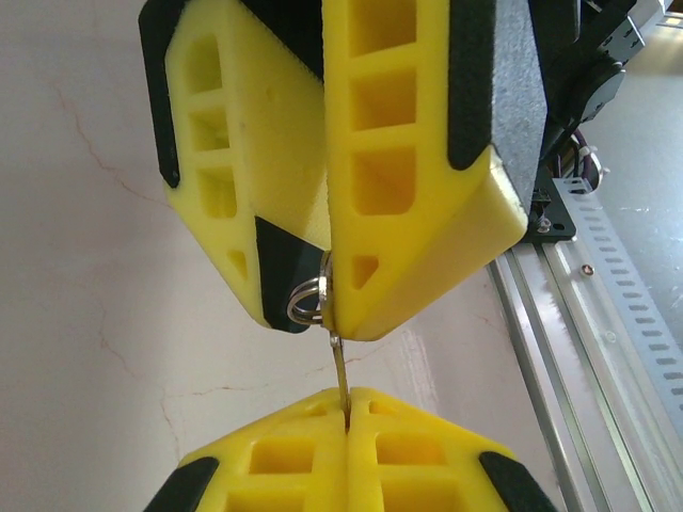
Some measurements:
Q1. Would the spot at pixel [224, 330] be farther from the viewpoint than the spot at pixel [362, 268]? Return a boolean.
A1. True

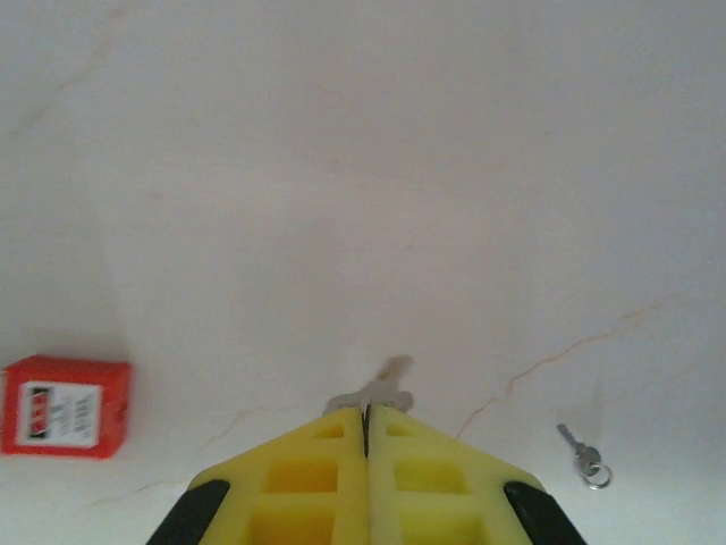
Q2. Would the spot at pixel [242, 487] be farther from the viewpoint than the spot at pixel [360, 144]? Return a boolean.
A2. False

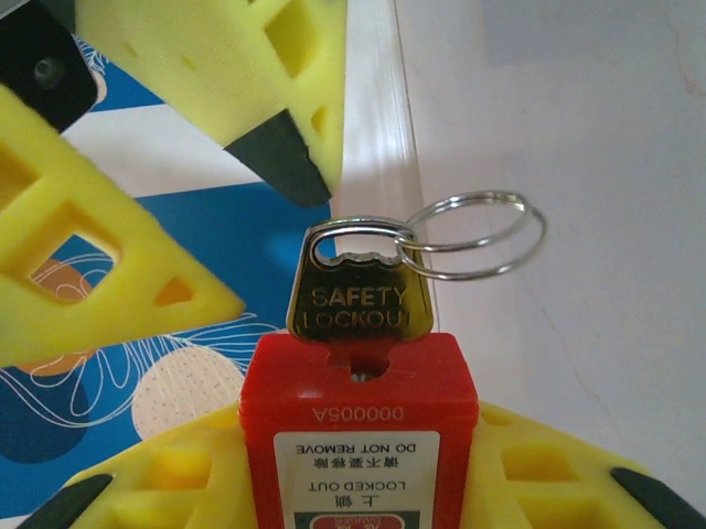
Q3. Would the spot at pixel [573, 185] be farther from the viewpoint than the spot at pixel [164, 194]? Return a boolean.
A3. False

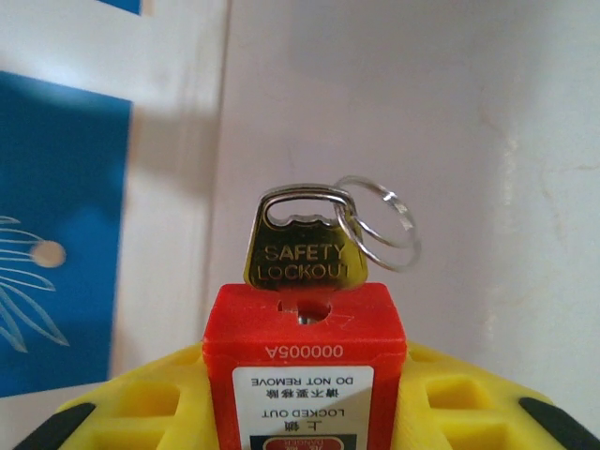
Q4. Would the spot at pixel [502, 312] be farther from the viewpoint than the red padlock seen at [305, 323]? Return a boolean.
A4. True

